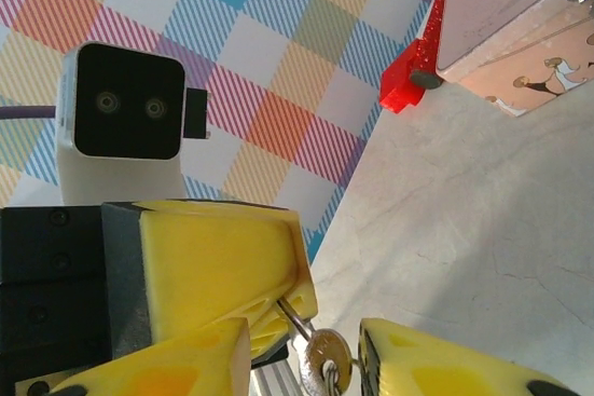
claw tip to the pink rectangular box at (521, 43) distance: 29 centimetres
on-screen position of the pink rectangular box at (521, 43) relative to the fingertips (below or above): above
